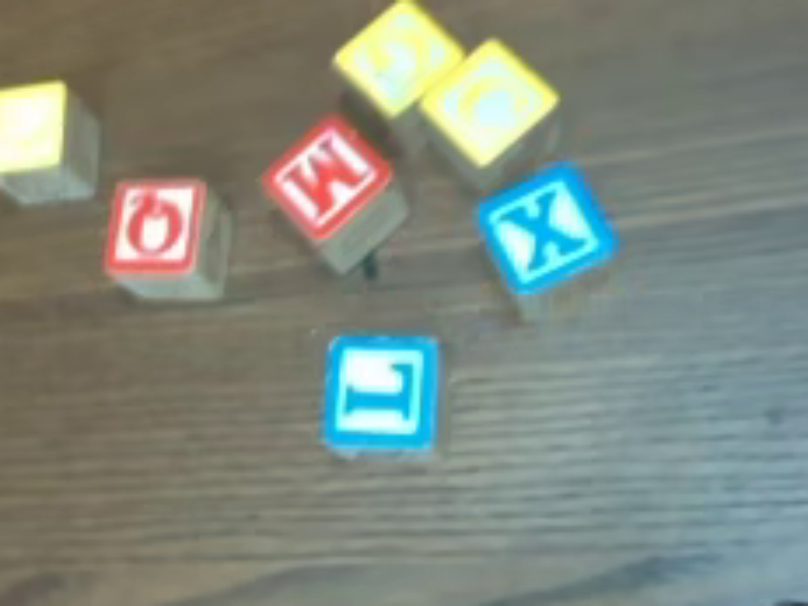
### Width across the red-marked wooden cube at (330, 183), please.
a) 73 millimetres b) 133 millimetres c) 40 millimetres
c

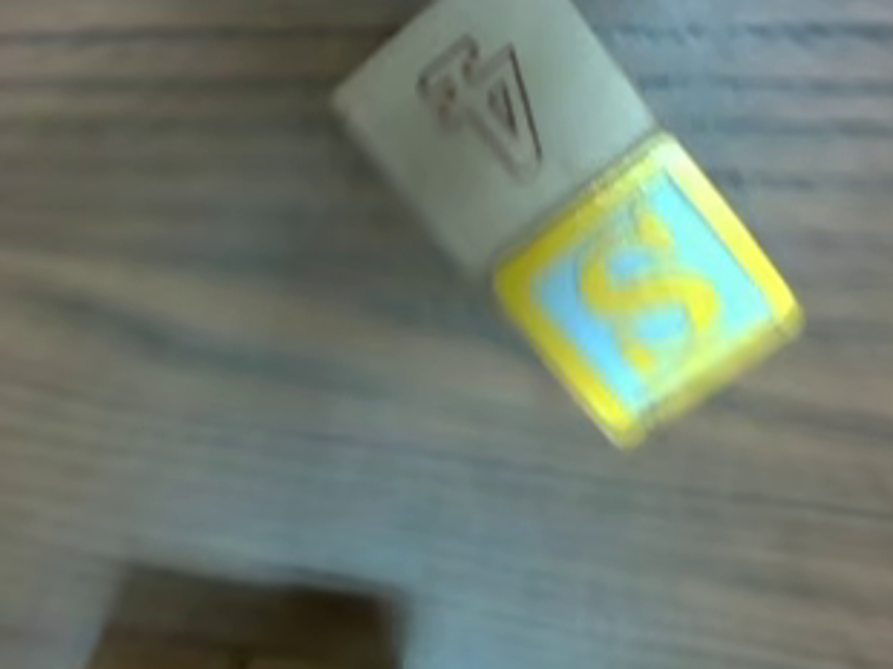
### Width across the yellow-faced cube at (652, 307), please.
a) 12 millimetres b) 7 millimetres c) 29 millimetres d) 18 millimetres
c

